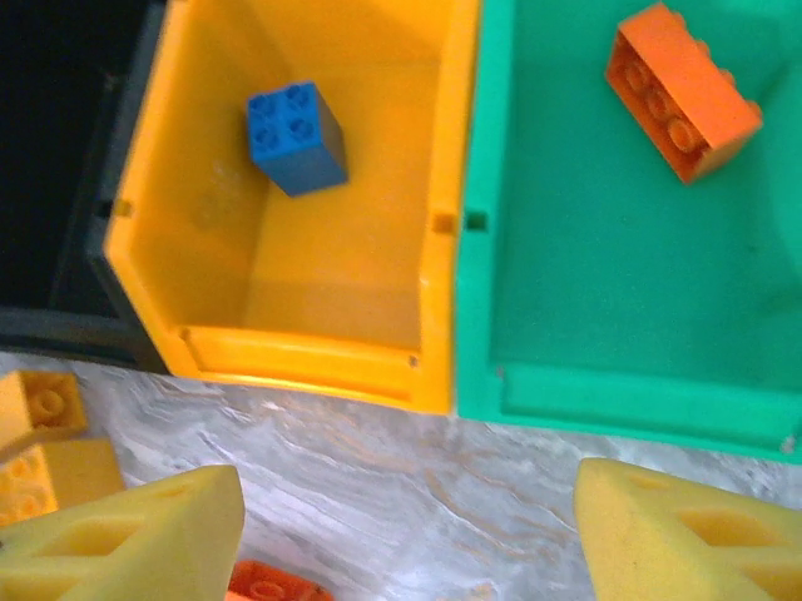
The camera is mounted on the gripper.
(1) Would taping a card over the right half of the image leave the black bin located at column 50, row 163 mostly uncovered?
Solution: Yes.
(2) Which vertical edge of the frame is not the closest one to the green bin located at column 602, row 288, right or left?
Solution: Left.
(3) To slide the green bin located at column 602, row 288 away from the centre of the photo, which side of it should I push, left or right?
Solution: Left.
